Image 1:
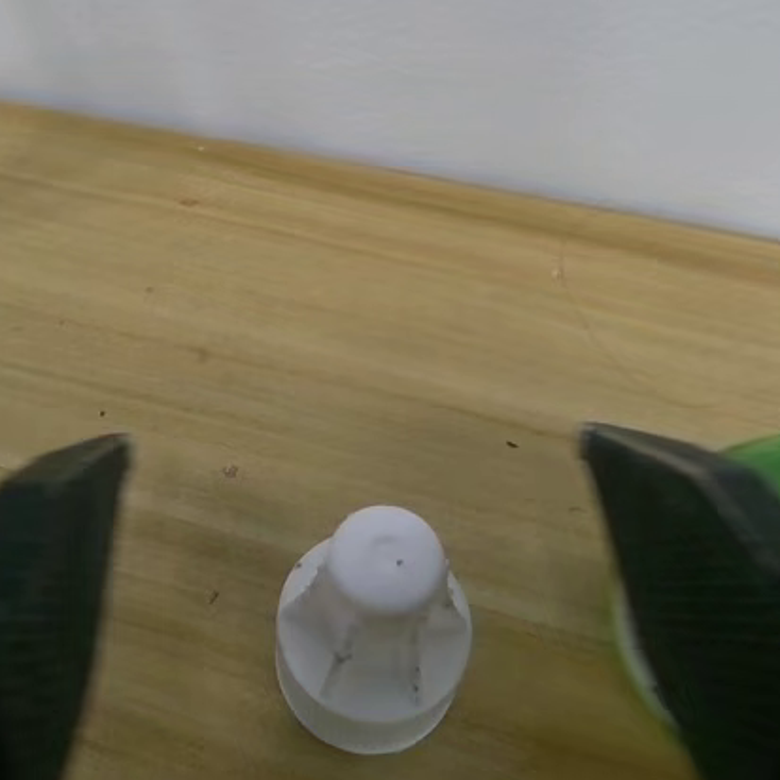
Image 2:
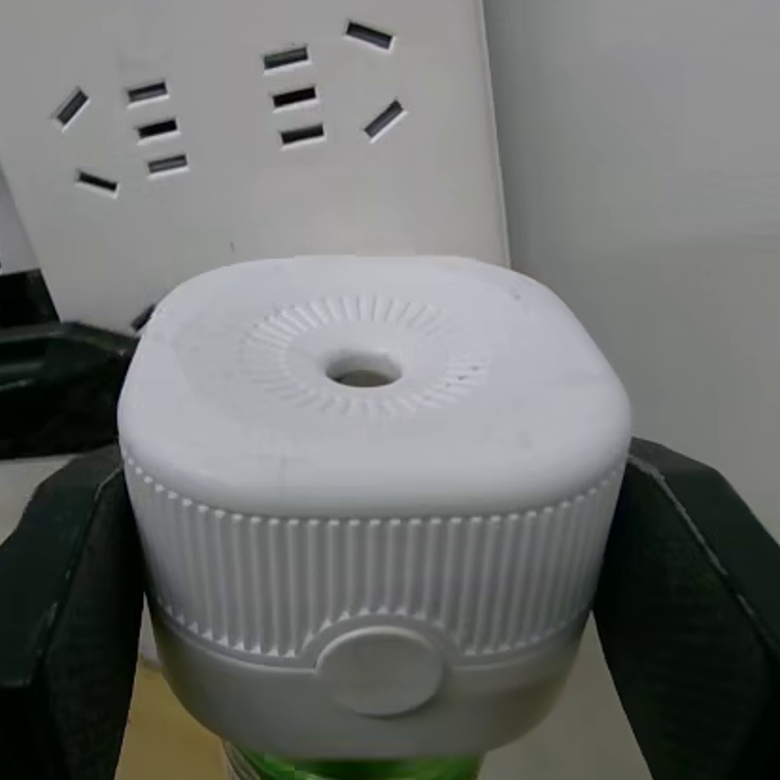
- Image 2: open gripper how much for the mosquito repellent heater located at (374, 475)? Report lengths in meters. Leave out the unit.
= 0.049
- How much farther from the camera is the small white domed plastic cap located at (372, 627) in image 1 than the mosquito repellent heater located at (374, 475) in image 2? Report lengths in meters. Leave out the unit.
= 0.022
